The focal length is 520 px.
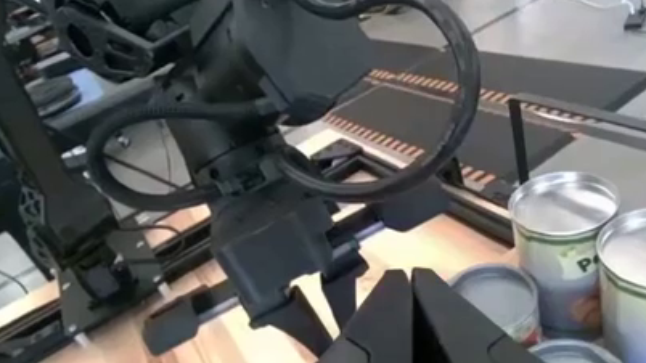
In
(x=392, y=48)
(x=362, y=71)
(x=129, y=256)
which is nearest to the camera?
(x=362, y=71)

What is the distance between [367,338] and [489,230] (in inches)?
19.97

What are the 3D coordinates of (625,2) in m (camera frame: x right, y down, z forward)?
(2.040, -1.207, 3.443)

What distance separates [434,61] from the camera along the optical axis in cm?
368.1

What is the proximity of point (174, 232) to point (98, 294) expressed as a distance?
147 millimetres

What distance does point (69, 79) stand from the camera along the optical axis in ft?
3.758

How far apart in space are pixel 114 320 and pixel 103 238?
4.06 inches

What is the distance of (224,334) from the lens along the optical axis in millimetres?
558

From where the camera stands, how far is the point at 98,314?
2.070 feet

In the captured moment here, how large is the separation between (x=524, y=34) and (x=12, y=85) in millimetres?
3617

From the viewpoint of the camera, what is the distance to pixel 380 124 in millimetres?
3112

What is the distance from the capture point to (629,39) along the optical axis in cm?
299.0

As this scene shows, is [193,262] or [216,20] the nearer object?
[216,20]

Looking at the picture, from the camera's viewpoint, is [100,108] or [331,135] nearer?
[331,135]

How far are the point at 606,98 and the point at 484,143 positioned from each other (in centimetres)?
64.7

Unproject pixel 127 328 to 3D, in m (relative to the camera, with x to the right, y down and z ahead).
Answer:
(-0.231, 0.175, 0.622)

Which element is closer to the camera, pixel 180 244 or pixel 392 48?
pixel 180 244

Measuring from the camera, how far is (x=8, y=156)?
0.528 m

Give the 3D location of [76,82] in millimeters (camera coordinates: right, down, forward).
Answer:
(-524, -209, 1146)

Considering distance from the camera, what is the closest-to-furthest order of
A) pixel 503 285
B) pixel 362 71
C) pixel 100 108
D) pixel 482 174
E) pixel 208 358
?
1. pixel 362 71
2. pixel 503 285
3. pixel 208 358
4. pixel 100 108
5. pixel 482 174

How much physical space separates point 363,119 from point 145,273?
2683 millimetres

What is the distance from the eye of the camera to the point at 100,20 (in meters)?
0.275

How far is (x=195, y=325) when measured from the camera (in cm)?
28.6
